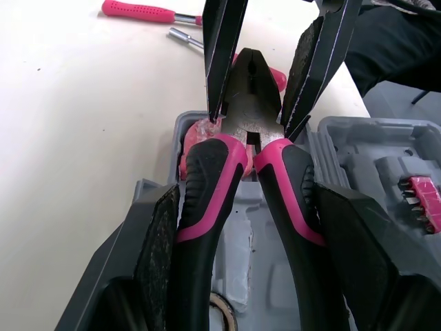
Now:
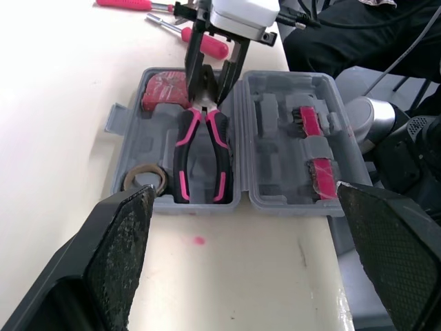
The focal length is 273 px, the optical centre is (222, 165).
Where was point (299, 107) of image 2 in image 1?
[409, 176]
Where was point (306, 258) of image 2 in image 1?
out of view
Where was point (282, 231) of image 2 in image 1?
out of view
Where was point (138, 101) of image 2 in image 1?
[174, 168]
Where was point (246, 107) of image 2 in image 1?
[335, 180]
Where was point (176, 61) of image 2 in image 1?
hidden
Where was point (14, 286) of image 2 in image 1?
out of view
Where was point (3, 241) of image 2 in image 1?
out of view
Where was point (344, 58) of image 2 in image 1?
[379, 72]
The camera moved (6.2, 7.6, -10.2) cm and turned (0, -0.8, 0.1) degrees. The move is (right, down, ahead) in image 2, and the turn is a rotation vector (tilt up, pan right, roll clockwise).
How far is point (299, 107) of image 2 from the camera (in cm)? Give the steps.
Match in image 1: (409, 176)
Lens distortion: small
Without the rotation = (409, 176) rotated by (0, 0.8, -0.1) degrees = (415, 176)
Disparity in x = 415 - 299 = 116 px
Pixels from centre = 415 - 222 = 193 px
Depth = (focal length * move right - pixels from centre * move ahead) / disparity = (273 * 6.2 - 193 * (-10.2)) / 116 = (1692.6 - (-1968.6)) / 116 = 3661.2 / 116 = 31.6 cm
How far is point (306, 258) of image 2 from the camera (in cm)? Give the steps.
Match in image 1: out of view, so can't triangulate
Estimated depth ≈ 23.0 cm
